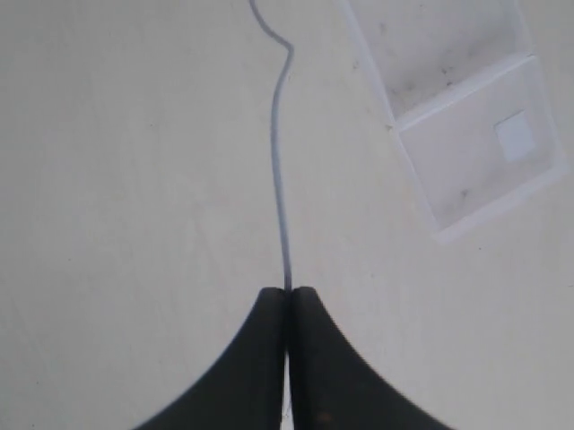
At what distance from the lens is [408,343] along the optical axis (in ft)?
1.14

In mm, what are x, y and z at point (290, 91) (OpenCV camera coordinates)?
(3, -70, 290)

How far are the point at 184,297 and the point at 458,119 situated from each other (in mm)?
230

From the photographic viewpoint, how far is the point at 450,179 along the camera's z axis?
32.6cm

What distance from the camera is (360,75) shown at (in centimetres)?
29.7

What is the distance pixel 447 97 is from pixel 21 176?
0.925 ft

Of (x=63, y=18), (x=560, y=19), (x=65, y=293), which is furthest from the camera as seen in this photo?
(x=560, y=19)

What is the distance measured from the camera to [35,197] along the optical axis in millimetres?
274

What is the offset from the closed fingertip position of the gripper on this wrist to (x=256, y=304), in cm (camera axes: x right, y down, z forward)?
(-0.6, -0.7, -1.5)

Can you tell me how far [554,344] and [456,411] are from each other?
0.10 m

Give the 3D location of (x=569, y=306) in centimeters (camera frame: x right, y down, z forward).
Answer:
(23.7, 9.1, 37.1)

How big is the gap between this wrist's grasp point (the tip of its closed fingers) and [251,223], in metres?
0.18

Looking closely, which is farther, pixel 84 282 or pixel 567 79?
pixel 567 79

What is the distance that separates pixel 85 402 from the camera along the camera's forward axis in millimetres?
305

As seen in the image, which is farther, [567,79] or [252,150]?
[567,79]

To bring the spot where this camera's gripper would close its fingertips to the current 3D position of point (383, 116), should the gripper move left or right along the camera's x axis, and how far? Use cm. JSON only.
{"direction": "right", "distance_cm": 6.8}

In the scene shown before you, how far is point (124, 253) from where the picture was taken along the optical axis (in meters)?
0.29

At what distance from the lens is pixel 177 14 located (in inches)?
10.58

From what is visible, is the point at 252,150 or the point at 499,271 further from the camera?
the point at 499,271

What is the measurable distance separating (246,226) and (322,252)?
59 millimetres

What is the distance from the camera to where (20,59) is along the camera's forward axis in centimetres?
25.8

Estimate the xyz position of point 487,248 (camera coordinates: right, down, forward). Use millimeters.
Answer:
(156, 39, 344)

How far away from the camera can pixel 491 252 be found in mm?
345

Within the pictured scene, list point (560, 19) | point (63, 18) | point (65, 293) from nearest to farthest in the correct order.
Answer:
point (63, 18) → point (65, 293) → point (560, 19)

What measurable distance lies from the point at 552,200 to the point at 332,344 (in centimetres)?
32.8

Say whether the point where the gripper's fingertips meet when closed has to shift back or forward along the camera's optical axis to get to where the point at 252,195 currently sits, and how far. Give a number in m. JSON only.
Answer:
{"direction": "forward", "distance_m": 0.179}

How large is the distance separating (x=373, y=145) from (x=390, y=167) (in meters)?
0.02
